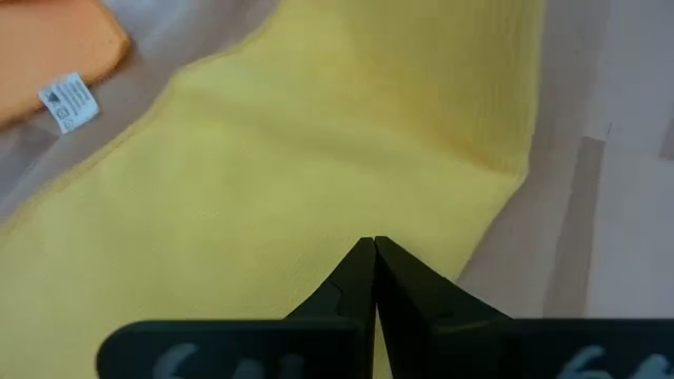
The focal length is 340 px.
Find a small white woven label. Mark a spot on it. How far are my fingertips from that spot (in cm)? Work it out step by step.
Where the fingertips would meet: at (371, 252), depth: about 11.0 cm
Small white woven label: at (70, 100), depth: about 16.8 cm
Forward = object depth - fingertip depth = 16.8 - 11.0 = 5.8 cm
Right of the fingertips: about -14.4 cm
Down from the fingertips: about -6.5 cm
Total distance = sqrt(forward^2 + right^2 + down^2) = sqrt(5.8^2 + (-14.4)^2 + (-6.5)^2) = 16.8 cm
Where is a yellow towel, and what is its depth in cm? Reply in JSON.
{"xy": [315, 158], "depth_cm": 13.5}
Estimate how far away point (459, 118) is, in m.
0.130
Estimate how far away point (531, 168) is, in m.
0.137
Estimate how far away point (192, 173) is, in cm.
13.7
